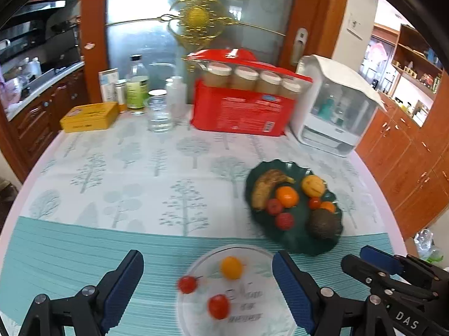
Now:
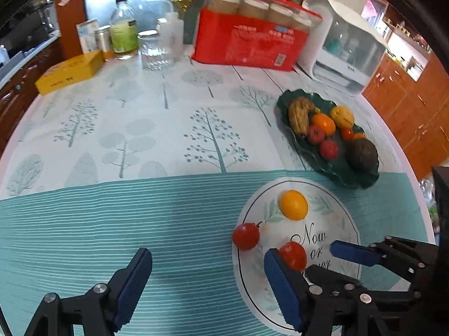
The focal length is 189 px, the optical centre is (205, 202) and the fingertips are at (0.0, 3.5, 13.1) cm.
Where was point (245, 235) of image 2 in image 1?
[186, 284]
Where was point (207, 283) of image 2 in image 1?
[156, 311]
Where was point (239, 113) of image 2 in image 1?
[213, 185]
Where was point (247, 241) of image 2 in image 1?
[187, 288]
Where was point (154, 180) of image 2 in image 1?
[135, 234]
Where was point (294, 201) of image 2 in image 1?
[234, 265]
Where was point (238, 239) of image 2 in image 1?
[181, 286]
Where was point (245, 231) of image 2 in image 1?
[187, 281]
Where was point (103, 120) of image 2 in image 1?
[108, 176]
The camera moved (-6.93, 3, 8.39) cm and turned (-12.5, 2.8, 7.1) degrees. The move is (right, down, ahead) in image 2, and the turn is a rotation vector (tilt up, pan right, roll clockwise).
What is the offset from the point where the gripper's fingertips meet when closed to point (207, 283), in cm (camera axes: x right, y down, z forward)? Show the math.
In image 1: (156, 311)
Lens distortion: too large to triangulate
Estimated depth ~ 17.5 cm
Right of the camera ~ 0.2 cm
Down from the camera ~ 8.1 cm
Offset = (right, down, depth) - fingertips = (0.2, 8.1, 17.5) - (0.0, 3.5, 13.1) = (0.2, 4.6, 4.4) cm
Between the fingers? no
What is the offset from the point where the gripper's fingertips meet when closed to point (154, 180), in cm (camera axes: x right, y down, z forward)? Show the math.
In image 1: (135, 234)
Lens distortion: too large to triangulate
Estimated depth ~ 21.7 cm
Right of the camera ~ -6.1 cm
Down from the camera ~ -2.6 cm
Offset = (right, down, depth) - fingertips = (-6.1, -2.6, 21.7) - (0.0, 3.5, 13.1) = (-6.1, -6.1, 8.6) cm
Between the fingers? no
